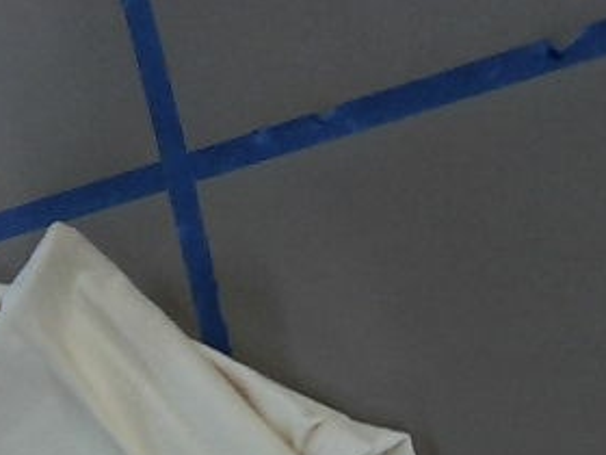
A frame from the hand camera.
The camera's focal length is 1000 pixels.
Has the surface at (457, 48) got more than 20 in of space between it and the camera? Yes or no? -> no
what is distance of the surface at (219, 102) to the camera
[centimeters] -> 32.4 cm
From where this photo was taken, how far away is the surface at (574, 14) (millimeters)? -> 282 mm
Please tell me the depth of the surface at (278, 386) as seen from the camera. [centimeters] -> 30.9 cm
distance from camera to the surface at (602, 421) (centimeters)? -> 28.1 cm
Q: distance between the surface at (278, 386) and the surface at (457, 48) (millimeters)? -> 116 mm
